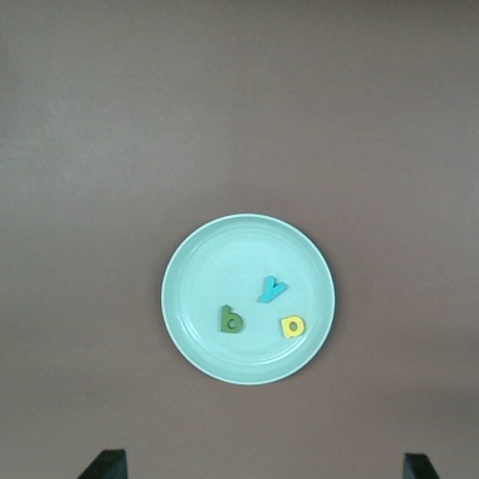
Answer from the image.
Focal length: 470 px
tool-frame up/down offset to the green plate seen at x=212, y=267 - up: 4.4cm
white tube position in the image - not in frame
